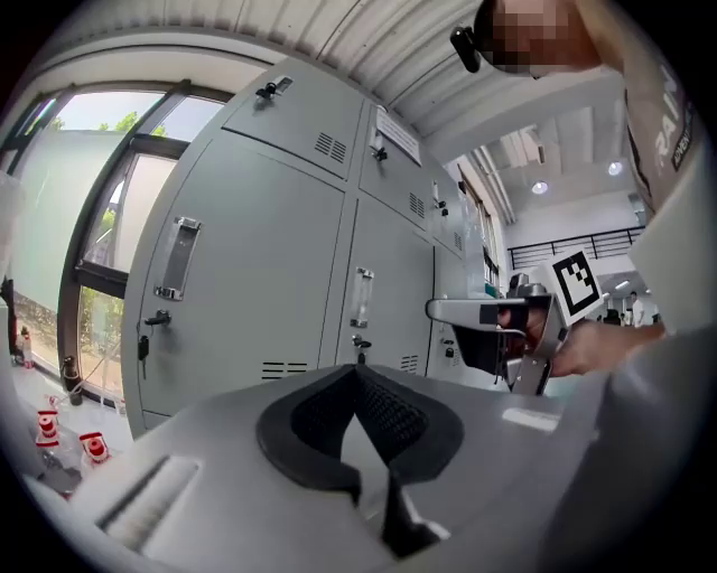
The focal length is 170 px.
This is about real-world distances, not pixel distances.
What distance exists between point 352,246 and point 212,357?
11.17 inches

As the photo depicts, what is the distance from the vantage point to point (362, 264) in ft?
1.06

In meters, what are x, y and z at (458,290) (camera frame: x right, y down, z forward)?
(0.388, 0.021, 0.578)

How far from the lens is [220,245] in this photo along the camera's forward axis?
18.8cm

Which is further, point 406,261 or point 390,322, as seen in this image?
point 406,261

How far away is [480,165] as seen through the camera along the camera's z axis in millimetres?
3404

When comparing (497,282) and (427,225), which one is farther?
(497,282)

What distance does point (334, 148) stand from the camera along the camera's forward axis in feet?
1.01

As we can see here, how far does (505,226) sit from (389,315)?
7941mm

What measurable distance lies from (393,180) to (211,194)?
41.8 centimetres

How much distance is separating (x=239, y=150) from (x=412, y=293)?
459 millimetres

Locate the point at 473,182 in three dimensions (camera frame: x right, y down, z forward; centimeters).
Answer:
(334.7, -290.9, 380.7)

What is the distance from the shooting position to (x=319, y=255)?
274mm

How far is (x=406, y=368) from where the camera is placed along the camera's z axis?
37.3cm

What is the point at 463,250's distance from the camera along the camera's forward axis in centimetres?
65.1

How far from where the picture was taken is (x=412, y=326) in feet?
1.30

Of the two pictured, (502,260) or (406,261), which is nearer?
(406,261)

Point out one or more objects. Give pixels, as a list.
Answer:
- handle (180,257)
- key (142,341)
